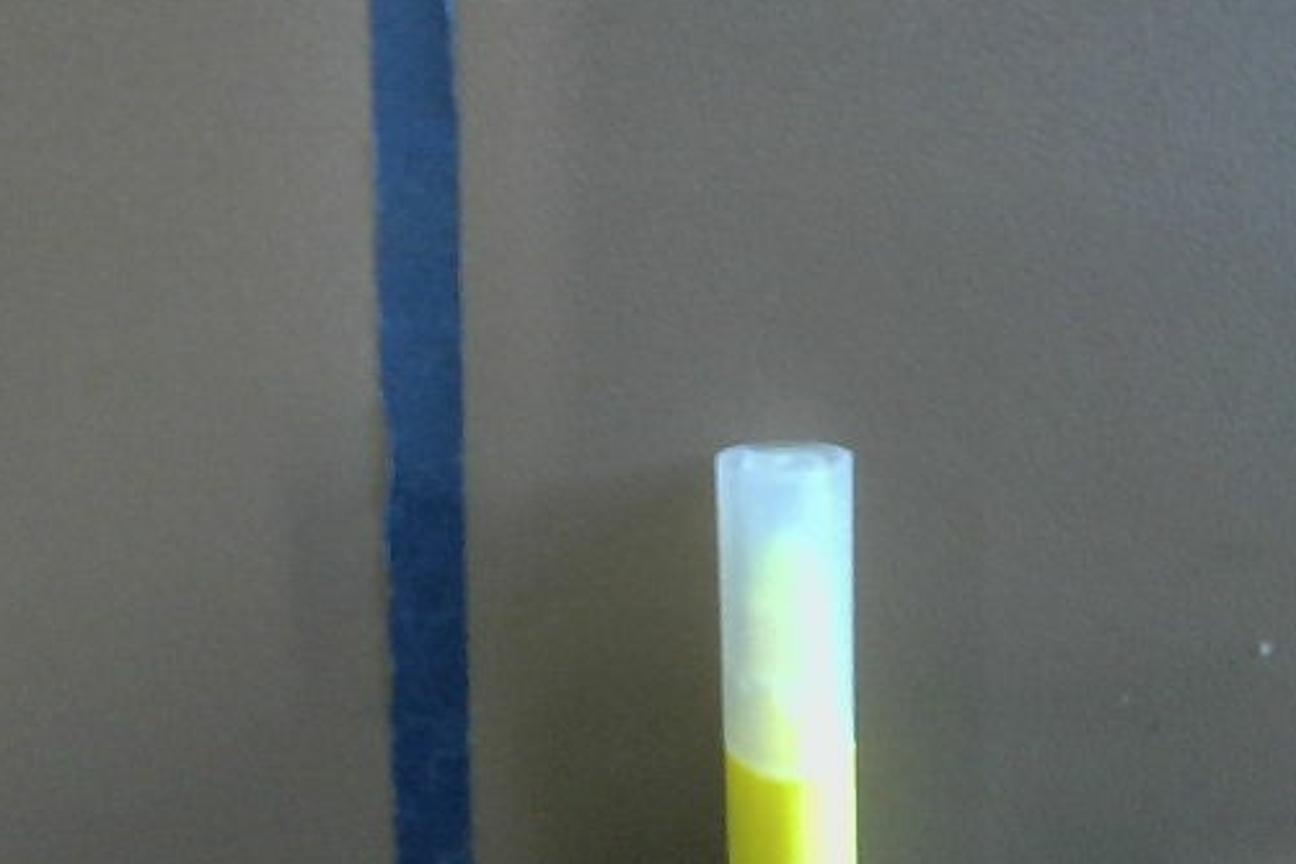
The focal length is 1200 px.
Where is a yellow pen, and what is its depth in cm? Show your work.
Position in the image: (787, 712)
Edge pixels: (723, 721), (855, 719)
Apparent span = sqrt((855 - 723)**2 + (721 - 719)**2) = 132 px
Real span ~ 1.6 cm
Depth = focal length * real span / apparent span = 1200 * 1.6 / 132 = 14.5 cm
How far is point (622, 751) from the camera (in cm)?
15.2
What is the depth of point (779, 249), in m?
0.14
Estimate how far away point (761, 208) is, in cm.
14.1
